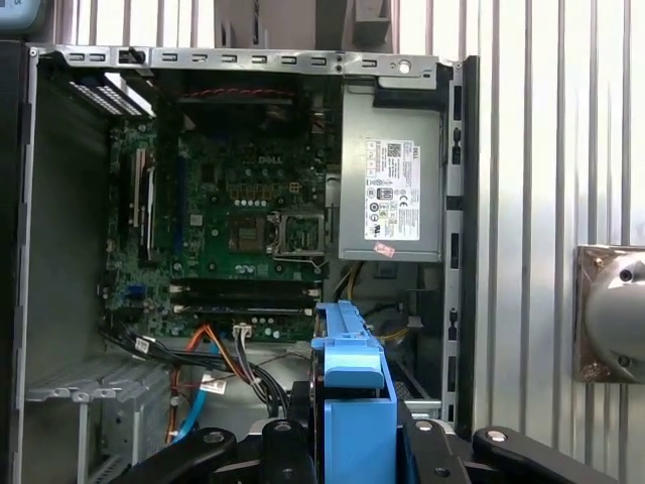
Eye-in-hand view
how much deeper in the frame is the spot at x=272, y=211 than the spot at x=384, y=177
The spot at x=272, y=211 is 5.4 inches farther back.
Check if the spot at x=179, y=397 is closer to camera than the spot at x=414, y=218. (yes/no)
no
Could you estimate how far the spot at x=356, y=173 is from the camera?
Its depth is about 12.1 inches.
